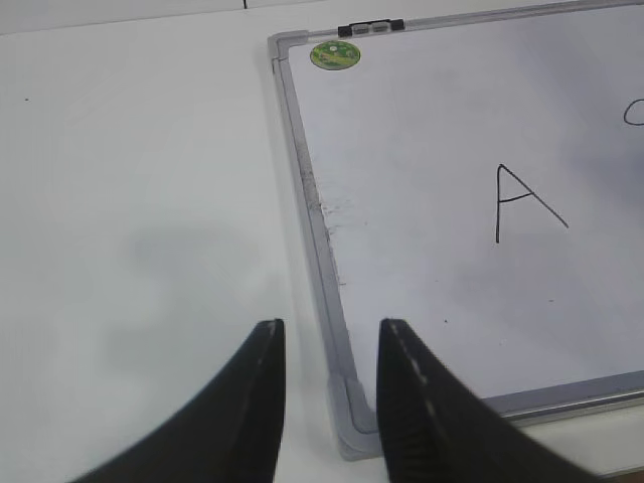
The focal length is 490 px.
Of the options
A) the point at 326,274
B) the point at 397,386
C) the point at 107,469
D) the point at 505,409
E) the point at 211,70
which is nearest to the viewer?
the point at 107,469

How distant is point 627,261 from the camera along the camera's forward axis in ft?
1.198

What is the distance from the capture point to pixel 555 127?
458 millimetres

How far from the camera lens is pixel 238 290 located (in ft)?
1.210

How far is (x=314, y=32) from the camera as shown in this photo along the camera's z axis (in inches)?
22.53

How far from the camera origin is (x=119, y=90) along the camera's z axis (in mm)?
529

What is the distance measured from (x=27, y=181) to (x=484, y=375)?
0.413 m

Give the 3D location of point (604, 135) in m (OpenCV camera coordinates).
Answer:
(0.254, -0.081, 0.449)

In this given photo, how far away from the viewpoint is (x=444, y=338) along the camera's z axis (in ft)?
1.088

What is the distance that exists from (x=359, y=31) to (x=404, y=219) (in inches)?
11.04

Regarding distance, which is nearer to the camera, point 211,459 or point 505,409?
point 211,459

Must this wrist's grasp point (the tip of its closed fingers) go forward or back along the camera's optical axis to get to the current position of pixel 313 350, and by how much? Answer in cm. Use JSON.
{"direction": "forward", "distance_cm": 21.6}

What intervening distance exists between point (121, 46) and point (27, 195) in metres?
0.233

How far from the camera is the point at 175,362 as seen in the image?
335 mm

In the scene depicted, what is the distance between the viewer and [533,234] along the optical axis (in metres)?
0.383

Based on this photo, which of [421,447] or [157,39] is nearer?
[421,447]

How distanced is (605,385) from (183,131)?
405mm

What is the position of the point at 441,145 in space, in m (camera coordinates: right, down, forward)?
(0.108, -0.072, 0.449)

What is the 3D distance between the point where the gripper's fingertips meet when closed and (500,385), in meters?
0.229

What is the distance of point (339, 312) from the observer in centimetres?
34.7

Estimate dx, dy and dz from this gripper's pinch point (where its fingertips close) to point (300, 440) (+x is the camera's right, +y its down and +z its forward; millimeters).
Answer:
(-16, 95, 181)

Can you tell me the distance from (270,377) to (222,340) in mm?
261

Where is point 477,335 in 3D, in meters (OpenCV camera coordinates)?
(0.104, 0.074, 0.332)

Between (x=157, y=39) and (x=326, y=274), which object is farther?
(x=157, y=39)

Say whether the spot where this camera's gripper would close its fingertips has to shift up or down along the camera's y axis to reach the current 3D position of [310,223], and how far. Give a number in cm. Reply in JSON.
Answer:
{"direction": "up", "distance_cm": 3.6}

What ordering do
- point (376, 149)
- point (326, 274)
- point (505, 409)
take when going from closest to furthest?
point (505, 409) < point (326, 274) < point (376, 149)

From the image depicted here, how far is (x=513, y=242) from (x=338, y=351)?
0.162m
